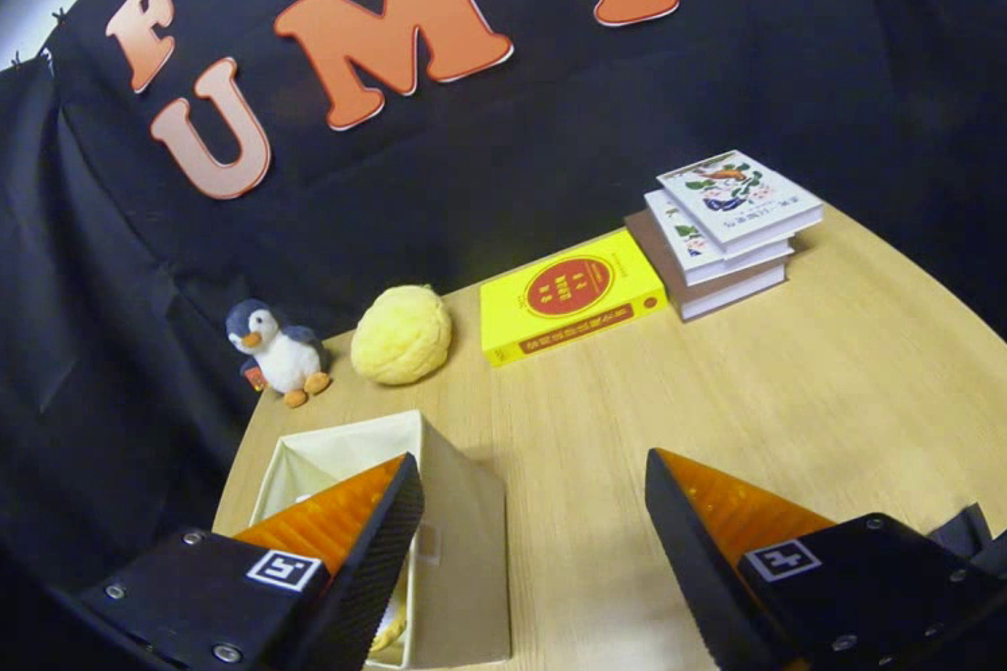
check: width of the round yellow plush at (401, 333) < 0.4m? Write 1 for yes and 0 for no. 1
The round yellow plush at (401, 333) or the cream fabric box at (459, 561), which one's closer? the cream fabric box
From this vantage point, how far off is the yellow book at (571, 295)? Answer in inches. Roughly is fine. 23in
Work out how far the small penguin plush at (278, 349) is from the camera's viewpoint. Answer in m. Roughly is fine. 0.66m
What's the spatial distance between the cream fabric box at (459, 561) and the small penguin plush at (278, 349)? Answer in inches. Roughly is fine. 22in
